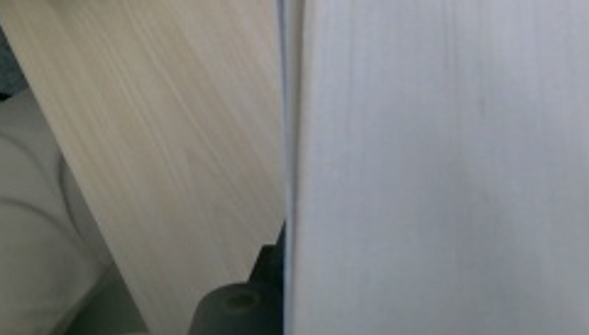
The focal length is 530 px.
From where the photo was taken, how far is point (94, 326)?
524mm

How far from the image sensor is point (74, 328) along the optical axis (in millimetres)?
528

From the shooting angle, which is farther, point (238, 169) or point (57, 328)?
point (57, 328)

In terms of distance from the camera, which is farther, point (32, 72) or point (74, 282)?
point (74, 282)

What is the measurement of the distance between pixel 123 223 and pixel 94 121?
0.077 meters

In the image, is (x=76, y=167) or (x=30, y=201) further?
(x=30, y=201)

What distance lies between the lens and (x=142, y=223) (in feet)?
1.163

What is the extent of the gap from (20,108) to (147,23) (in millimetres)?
167

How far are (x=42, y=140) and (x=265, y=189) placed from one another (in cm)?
22.3

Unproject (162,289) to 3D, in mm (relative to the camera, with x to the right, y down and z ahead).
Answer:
(-80, 75, 340)

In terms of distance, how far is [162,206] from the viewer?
356mm

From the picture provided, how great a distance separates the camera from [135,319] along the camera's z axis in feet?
1.689

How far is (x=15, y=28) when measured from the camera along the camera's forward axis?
0.417 meters

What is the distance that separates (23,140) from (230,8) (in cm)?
21.1

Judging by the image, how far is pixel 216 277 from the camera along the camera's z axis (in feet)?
1.102

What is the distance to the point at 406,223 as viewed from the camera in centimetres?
6.5

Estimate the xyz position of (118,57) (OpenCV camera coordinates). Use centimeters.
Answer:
(-12.1, -7.7, 39.6)

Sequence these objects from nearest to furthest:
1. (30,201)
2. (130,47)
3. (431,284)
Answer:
(431,284) < (130,47) < (30,201)

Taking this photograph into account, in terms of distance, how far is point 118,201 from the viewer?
0.362 meters

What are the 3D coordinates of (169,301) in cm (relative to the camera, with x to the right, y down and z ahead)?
(-7.5, 8.2, 33.6)

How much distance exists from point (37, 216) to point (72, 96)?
12.4cm

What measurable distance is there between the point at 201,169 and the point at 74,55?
13.1 cm

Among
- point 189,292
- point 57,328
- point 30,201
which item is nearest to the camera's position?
point 189,292
